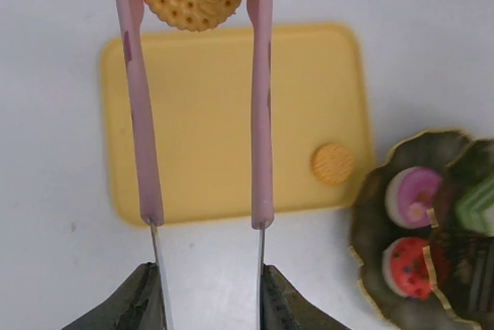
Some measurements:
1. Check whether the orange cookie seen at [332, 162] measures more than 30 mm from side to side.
Yes.
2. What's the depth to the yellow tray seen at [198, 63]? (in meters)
0.52
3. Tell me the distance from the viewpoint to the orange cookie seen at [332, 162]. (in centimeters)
52
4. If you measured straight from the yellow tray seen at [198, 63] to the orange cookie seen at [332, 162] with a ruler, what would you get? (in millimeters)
198
